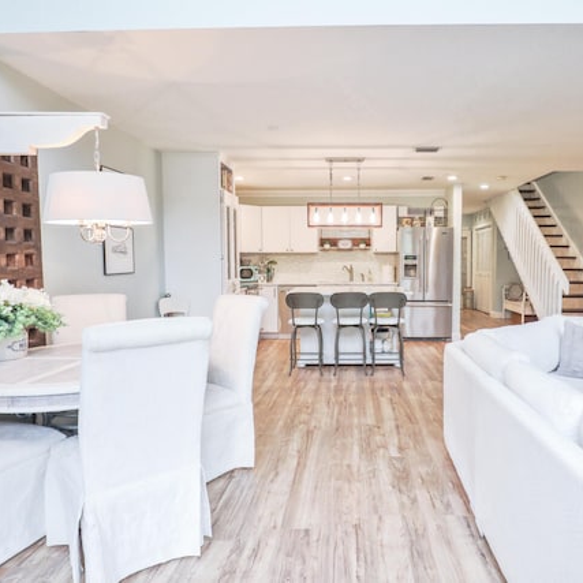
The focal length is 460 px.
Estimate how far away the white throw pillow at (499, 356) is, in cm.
236.5
